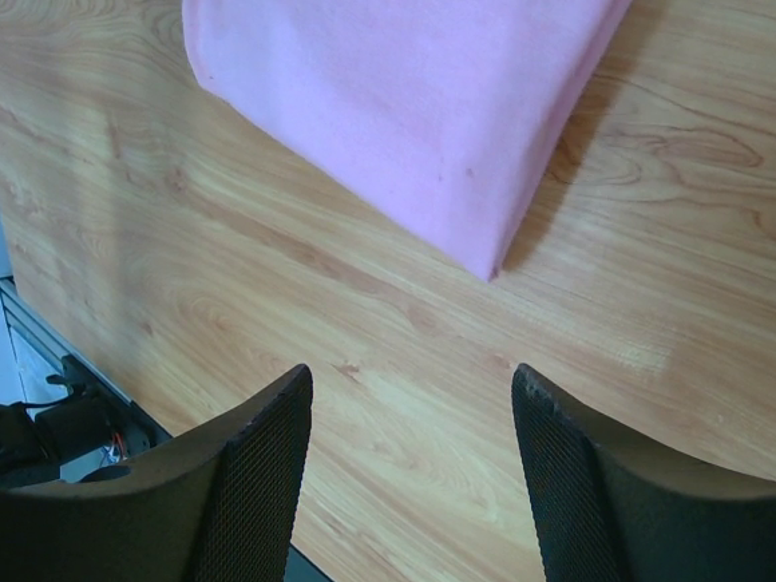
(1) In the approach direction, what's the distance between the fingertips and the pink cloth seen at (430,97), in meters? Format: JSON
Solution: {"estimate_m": 0.109}
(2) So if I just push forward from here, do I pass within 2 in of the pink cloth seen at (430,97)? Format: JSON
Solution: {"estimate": true}
